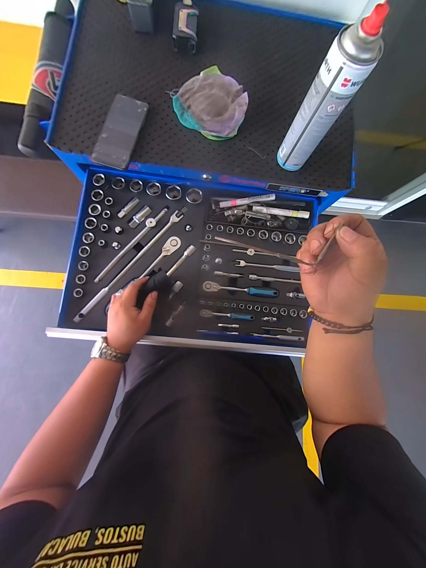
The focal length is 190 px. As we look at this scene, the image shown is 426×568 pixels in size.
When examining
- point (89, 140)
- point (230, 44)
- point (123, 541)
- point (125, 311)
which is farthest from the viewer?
point (230, 44)

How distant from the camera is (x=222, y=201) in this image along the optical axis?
0.495 metres

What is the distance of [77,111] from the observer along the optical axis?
1.353 ft

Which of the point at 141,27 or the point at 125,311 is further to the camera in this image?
the point at 141,27

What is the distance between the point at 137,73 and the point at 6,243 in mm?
1533

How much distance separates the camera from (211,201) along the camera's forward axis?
19.57 inches

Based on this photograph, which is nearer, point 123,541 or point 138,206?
point 123,541

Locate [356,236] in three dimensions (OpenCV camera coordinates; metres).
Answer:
(0.139, -0.046, 0.186)

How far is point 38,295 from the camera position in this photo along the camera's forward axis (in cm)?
130.7

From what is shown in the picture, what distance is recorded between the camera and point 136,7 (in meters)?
0.409

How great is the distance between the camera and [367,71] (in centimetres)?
26.1

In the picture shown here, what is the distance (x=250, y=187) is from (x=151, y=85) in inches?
12.57

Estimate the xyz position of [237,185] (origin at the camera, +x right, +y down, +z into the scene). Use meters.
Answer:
(0.059, -0.236, 0.461)

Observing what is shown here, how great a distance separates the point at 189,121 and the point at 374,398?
0.611 meters

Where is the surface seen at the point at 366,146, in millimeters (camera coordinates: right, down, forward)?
(1413, -1262, 1763)

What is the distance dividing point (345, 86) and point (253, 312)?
409 mm

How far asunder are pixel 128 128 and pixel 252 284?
443 millimetres

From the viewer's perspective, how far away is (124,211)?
0.479 meters

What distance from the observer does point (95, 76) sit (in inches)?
16.53

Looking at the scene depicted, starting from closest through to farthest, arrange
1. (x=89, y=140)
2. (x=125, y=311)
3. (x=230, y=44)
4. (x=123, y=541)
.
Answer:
(x=123, y=541) < (x=125, y=311) < (x=89, y=140) < (x=230, y=44)

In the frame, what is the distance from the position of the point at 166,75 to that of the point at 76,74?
0.629 feet

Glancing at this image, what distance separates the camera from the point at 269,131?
44.6 cm
